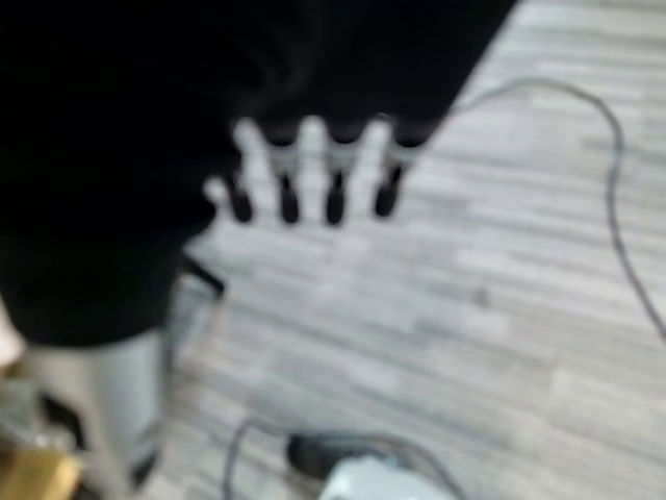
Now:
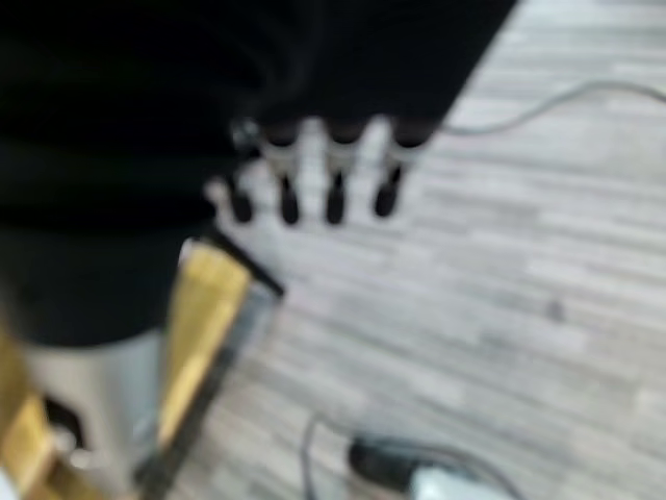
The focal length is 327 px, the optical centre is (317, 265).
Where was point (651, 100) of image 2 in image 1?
[572, 96]
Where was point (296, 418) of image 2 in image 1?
[233, 416]
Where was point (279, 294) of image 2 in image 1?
[219, 290]
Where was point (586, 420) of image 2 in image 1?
[509, 400]
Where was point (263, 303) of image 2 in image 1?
[202, 300]
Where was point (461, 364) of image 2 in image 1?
[397, 352]
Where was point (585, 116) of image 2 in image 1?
[512, 111]
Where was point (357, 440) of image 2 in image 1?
[296, 434]
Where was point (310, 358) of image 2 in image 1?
[251, 355]
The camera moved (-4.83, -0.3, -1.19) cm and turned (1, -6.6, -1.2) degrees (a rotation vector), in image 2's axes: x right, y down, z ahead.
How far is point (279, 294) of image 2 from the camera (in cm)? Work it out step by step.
Same point in image 1: (219, 290)
Lens distortion: small
Without the rotation = (219, 290) rotated by (-1, 6.6, 1.2) degrees = (258, 293)
Shift in x = 258 - 279 = -21 px
Pixels from centre = 258 - 317 = -59 px
Depth = (focal length * move right - pixels from centre * move ahead) / shift = (327 * (-4.83) - (-59) * (-1.19)) / (-21) = (-1579.41 - 70.21) / (-21) = -1649.62 / (-21) = 78.6 cm
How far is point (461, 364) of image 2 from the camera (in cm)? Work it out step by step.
Same point in image 1: (397, 352)
Lens distortion: small
Without the rotation = (397, 352) rotated by (-1, 6.6, 1.2) degrees = (437, 364)
Shift in x = 437 - 461 = -24 px
Pixels from centre = 437 - 317 = 120 px
Depth = (focal length * move right - pixels from centre * move ahead) / shift = (327 * (-4.83) - 120 * (-1.19)) / (-24) = (-1579.41 - (-142.8)) / (-24) = -1436.61 / (-24) = 59.9 cm
